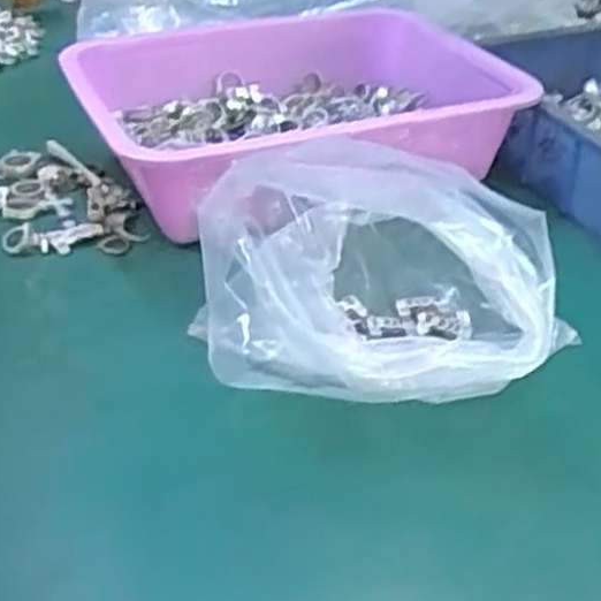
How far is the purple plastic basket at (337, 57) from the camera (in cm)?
68.0
